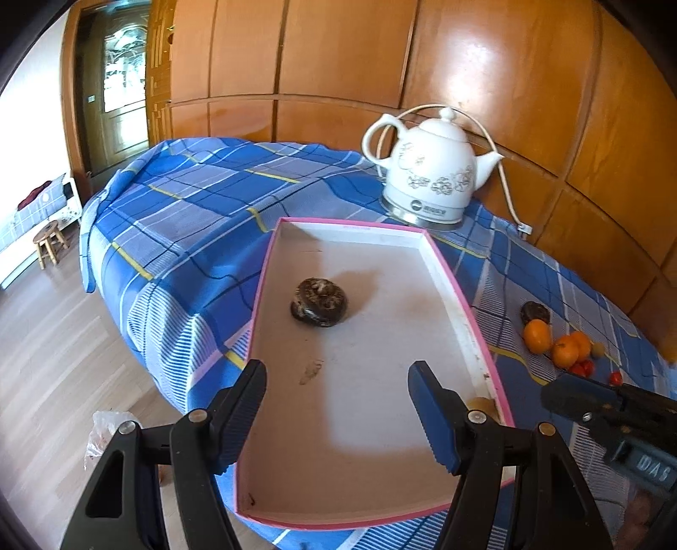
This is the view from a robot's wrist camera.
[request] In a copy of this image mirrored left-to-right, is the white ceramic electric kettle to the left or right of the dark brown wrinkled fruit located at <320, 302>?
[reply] left
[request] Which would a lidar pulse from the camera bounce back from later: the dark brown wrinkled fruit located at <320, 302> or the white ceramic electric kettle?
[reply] the white ceramic electric kettle
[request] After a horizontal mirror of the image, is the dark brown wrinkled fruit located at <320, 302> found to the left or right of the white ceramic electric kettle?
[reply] right
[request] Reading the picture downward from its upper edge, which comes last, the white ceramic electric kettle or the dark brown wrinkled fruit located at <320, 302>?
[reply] the dark brown wrinkled fruit
